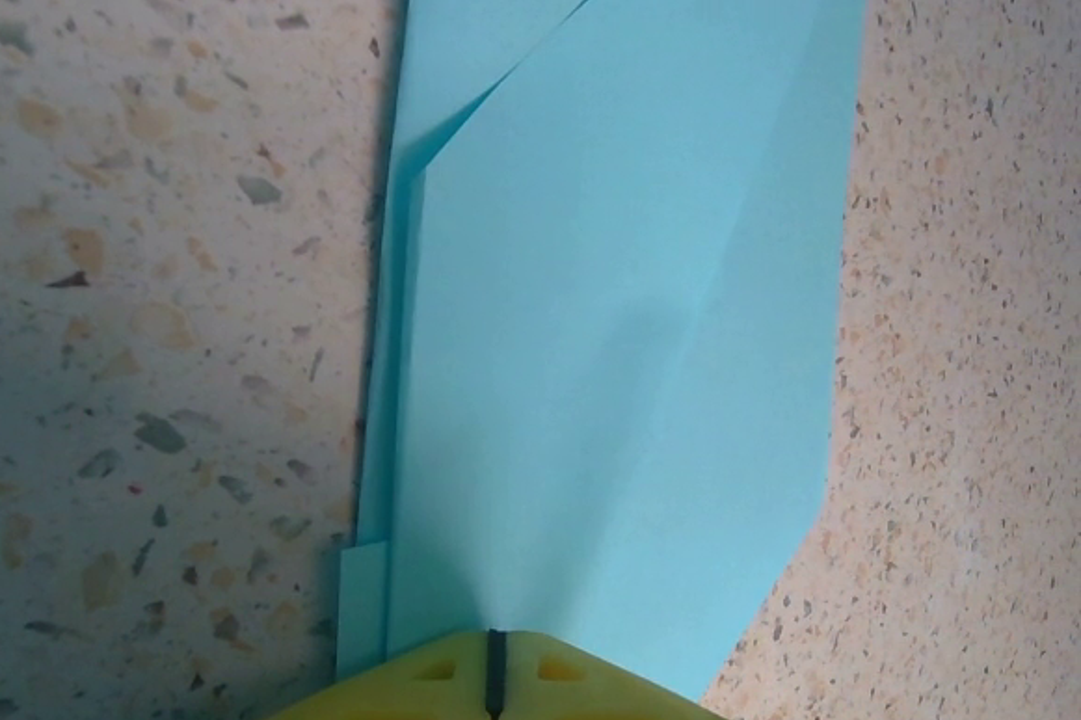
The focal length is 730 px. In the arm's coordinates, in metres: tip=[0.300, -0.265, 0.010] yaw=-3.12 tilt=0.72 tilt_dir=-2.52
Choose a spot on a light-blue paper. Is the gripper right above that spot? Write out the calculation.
Light-blue paper: at (594, 460)
Spot straight below the gripper: (480, 665)
Gap right in the image ≈ 0.018 m
Gap up in the image ≈ 0.026 m
Image right, in the arm's axes = (cos(yaw), sin(yaw)) = (cos(-3.12), sin(-3.12)) = (-1.000, -0.022)
Image up, in the arm's axes = (-sin(yaw), cos(yaw)) = (0.022, -1.000)
Move = gap right · image right + gap up · image up = 0.018 · (-1.000, -0.022) + 0.026 · (0.022, -1.000) = (-0.017, -0.026) m
Goal = tip + move = (0.300, -0.265) + (-0.017, -0.026) = (0.283, -0.291) m
Distance to move = √((-0.017)² + (-0.026)²) = 0.031 m
Lined up (within 0.02 m)? 0.031 ≥ 0.02, so no
